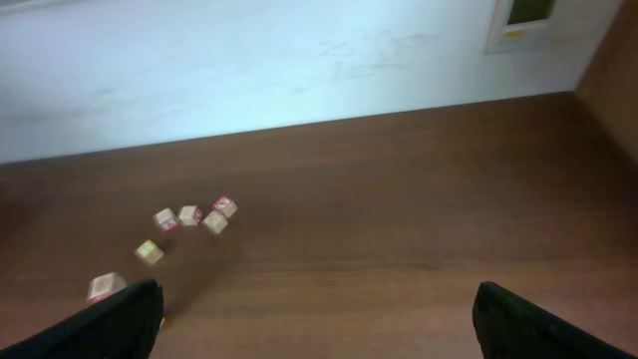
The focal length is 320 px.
Looking at this photo, would you say the spot at 206,62 is nearer to the camera than the spot at 602,266?
(A) No
(B) Yes
Answer:
A
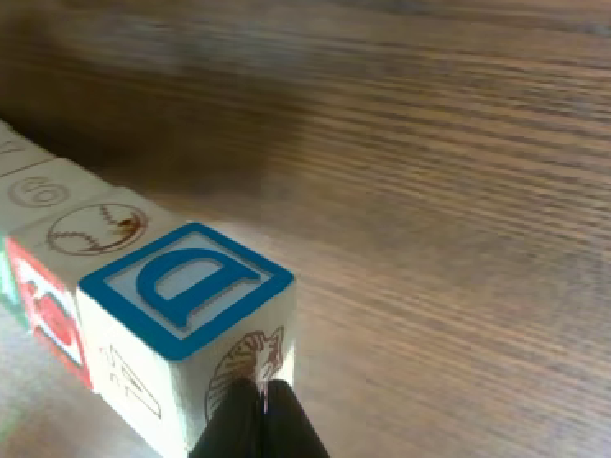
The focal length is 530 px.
Looking at this photo, would you say the spot at 230,123 is nearer to the camera than the spot at 30,51?
(A) Yes
(B) No
Answer:
A
